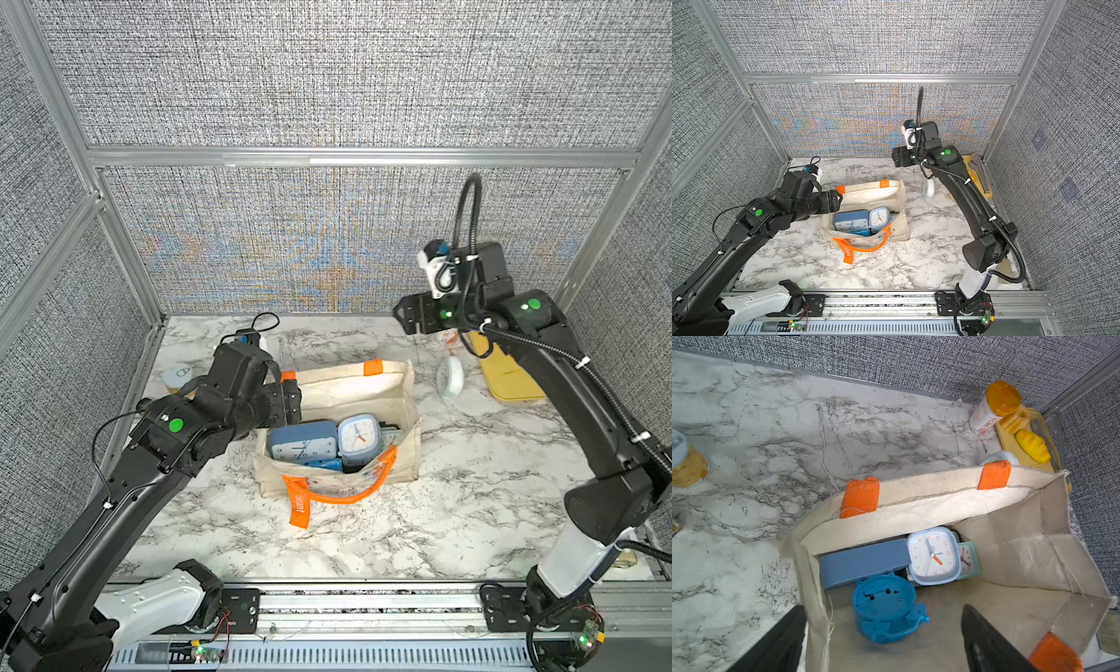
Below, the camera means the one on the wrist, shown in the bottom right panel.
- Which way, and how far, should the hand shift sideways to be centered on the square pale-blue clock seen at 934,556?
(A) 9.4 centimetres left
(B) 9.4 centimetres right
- B
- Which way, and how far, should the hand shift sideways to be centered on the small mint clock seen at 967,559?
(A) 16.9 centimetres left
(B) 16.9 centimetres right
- B
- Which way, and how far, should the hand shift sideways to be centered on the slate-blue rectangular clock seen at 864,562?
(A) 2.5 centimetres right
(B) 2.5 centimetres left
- B
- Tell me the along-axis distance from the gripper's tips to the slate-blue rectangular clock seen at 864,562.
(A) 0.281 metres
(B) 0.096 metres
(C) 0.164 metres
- C
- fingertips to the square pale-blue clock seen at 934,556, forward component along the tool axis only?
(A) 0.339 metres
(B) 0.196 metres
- B
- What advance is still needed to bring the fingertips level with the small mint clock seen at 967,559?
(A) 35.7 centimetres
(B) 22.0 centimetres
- B
